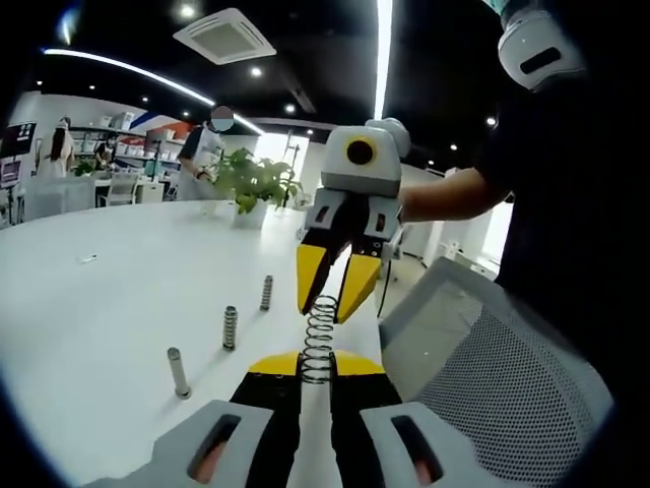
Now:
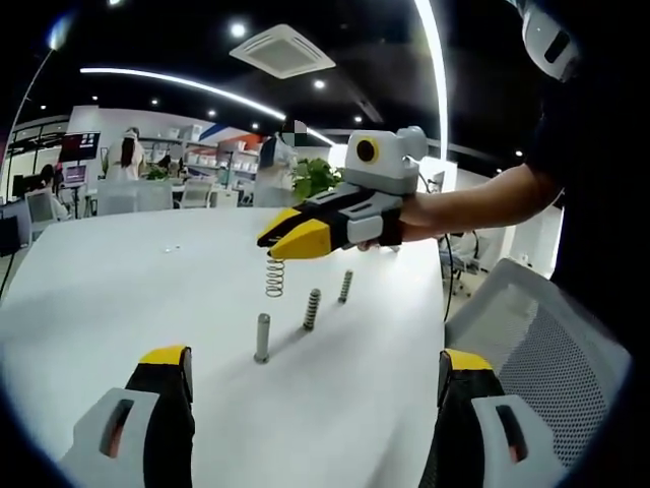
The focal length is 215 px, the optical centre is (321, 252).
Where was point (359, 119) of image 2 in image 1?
[291, 108]
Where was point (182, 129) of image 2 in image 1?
[114, 117]
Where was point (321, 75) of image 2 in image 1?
[259, 62]
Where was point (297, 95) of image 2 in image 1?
[231, 82]
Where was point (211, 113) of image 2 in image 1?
[145, 100]
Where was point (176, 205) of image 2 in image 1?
[102, 201]
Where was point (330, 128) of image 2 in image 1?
[260, 117]
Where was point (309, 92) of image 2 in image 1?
[244, 79]
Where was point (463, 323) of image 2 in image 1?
[399, 322]
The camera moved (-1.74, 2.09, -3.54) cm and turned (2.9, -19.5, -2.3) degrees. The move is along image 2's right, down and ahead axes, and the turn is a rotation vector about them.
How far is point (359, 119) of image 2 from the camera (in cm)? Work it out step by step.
Same point in image 1: (291, 108)
Lens distortion: too large to triangulate
Depth ≈ 426.9 cm
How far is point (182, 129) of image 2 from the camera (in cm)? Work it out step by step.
Same point in image 1: (114, 117)
Lens distortion: too large to triangulate
Depth ≈ 368.3 cm
